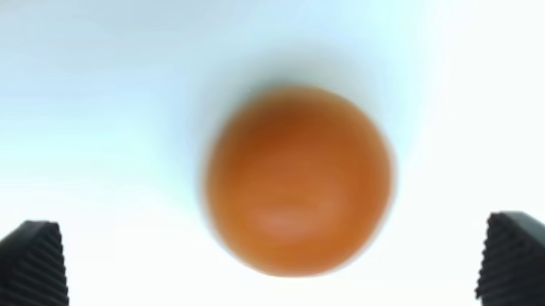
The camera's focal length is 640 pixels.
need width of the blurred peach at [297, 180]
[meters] 0.065
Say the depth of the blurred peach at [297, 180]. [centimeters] 22.0
